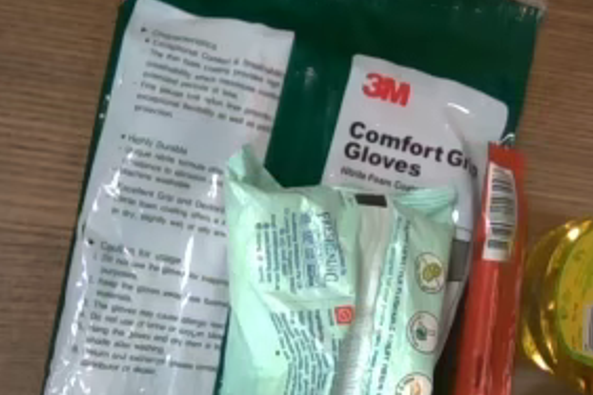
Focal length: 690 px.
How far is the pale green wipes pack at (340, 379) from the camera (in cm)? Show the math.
Actual size ≈ 6.3 cm
Edge pixels: (225, 366), (429, 390)
Apparent size = √((429 − 225)² + (390 − 366)²) = 205 px
Distance = focal length × actual size ÷ apparent size = 690 × 6.3 ÷ 205 = 21.2 cm
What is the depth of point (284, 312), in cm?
19.0
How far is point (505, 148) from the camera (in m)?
0.24
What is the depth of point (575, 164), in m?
0.26
